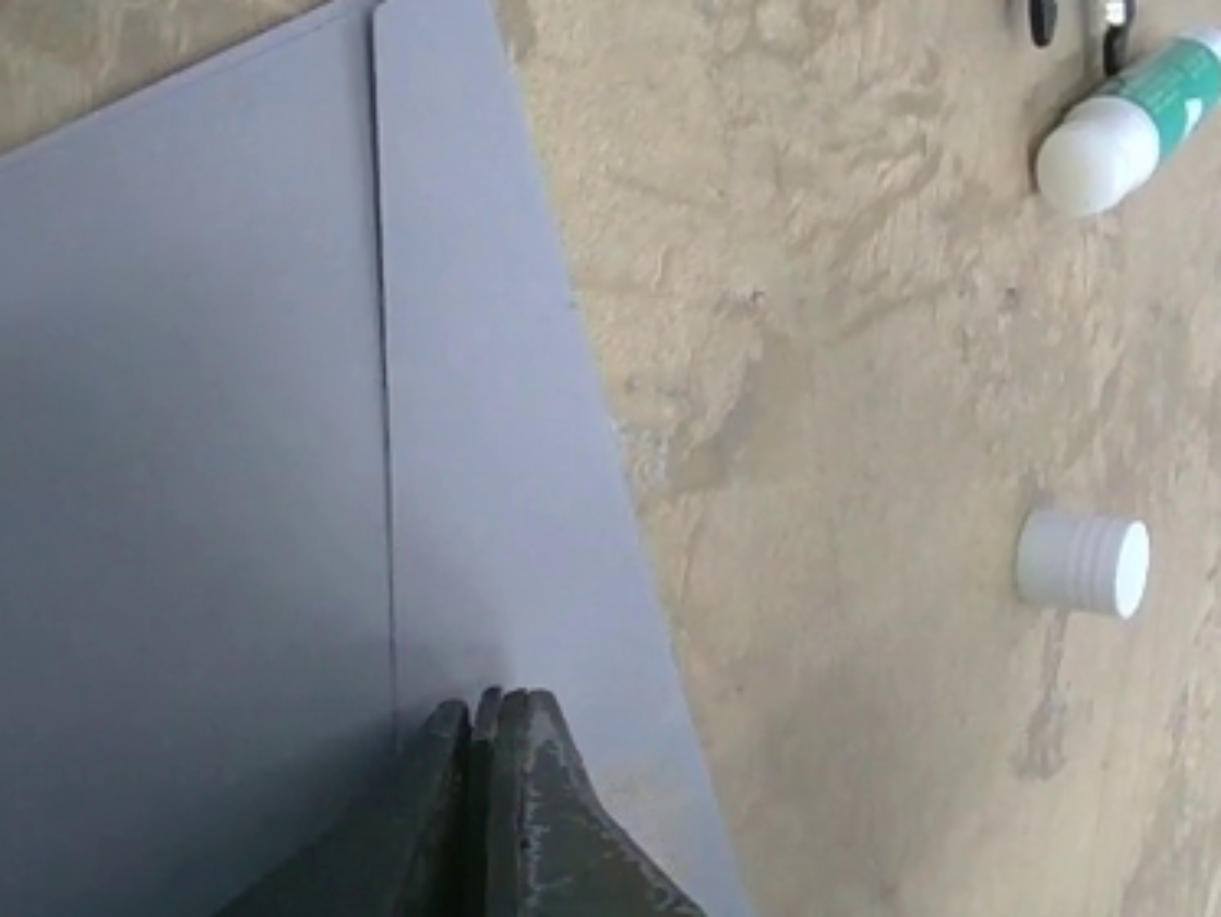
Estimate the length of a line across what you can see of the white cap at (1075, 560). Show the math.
True span ≈ 2.5 cm
Edge pixels: (1016, 552), (1145, 571)
Span in the image = √((1145 − 1016)² + (571 − 552)²) = 130 px
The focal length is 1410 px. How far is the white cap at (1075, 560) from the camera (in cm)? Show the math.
Distance from the camera = focal length × true span ÷ span in the image = 1410 × 2.5 ÷ 130 = 27.1 cm
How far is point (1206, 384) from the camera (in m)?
0.384
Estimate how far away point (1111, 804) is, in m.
0.353
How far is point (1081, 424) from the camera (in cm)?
30.6
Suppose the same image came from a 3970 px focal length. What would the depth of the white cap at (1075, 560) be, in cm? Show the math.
Distance from the camera = focal length × true span ÷ span in the image = 3970 × 2.5 ÷ 130 = 76.3 cm
